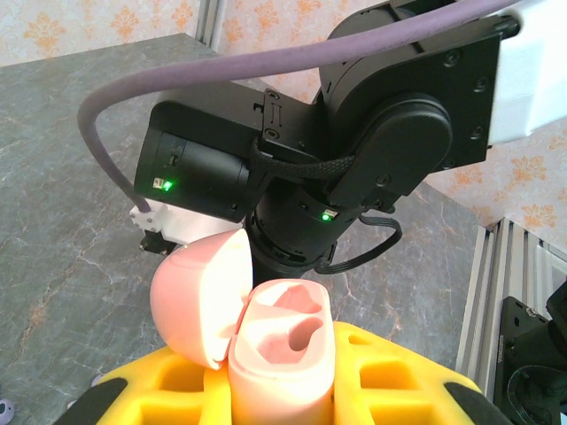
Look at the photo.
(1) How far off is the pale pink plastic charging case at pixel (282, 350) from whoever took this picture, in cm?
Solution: 7.5
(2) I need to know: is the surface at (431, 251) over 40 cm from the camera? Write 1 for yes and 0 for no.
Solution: 1
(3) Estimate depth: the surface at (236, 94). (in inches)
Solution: 6.9
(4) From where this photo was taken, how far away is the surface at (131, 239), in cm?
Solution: 36.5
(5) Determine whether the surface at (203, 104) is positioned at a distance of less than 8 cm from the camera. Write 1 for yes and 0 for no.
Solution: 0
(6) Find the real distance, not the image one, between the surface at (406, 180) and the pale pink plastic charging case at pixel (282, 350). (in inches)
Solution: 4.0
